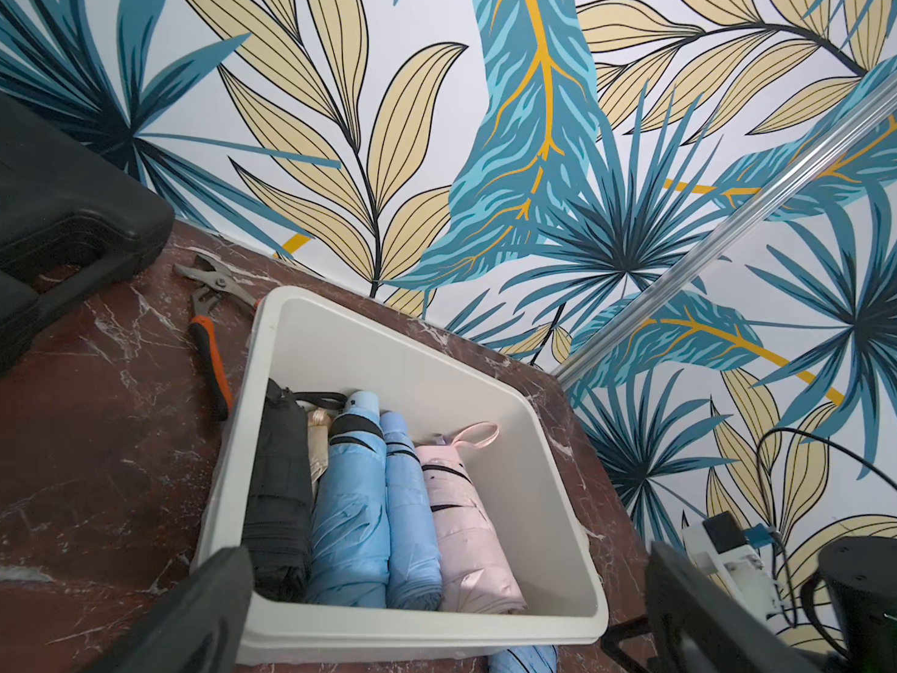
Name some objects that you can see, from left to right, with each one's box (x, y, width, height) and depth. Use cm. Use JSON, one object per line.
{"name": "orange handled pliers", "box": [174, 251, 83, 169], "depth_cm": 45.1}
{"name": "white plastic bin", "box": [193, 287, 415, 377], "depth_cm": 33.2}
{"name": "black folded umbrella", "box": [241, 379, 104, 223], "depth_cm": 22.4}
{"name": "blue folded umbrella", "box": [306, 391, 85, 217], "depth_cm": 27.3}
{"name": "blue folded umbrella", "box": [380, 411, 63, 200], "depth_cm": 28.6}
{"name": "pink folded umbrella", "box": [416, 423, 110, 190], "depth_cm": 30.5}

